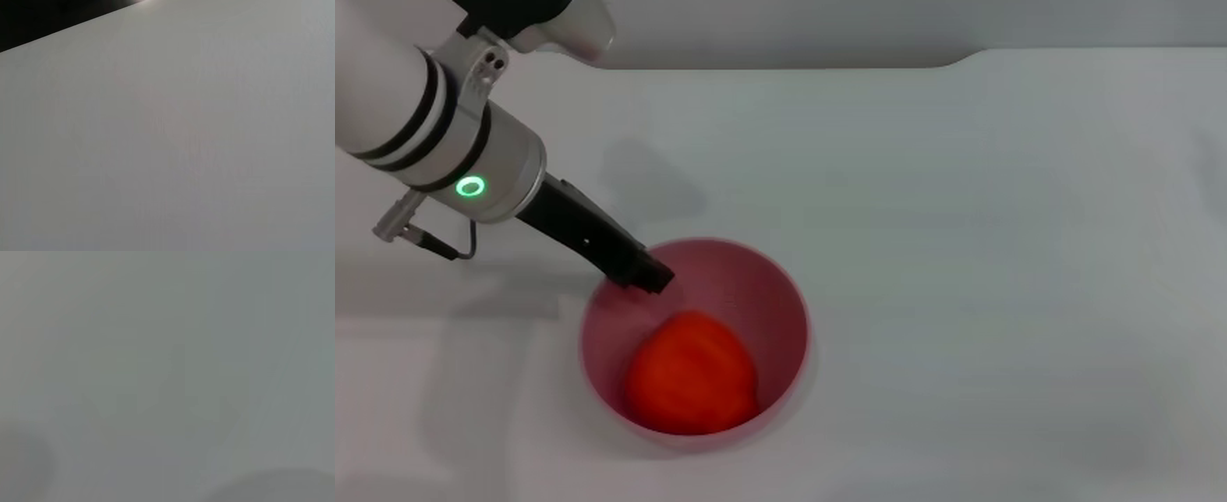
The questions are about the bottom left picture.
Q1. I need to know: is point [203, 311] nearer the camera than point [200, 500] is?
A1. No

Q2. Out of point [159, 283] and point [168, 459], which is closer in?
A2. In the comparison between point [159, 283] and point [168, 459], the closer to the camera is point [168, 459].

Q3. Quick sanity check: the plain table at [92, 315] more than 50 cm out from the camera?
A3. No

Q4. the depth at point [90, 445] (centimeters)?
A4. The estimated depth of point [90, 445] from the camera is 25.9 cm.

Q5. Checking: how far is point [250, 321] from my camera right now (centimeters)?
A5. From the lens, point [250, 321] is about 30.2 cm away.

Q6. distance from camera to point [194, 340] (centimeters)?
A6. Point [194, 340] is at a depth of 29.1 cm.

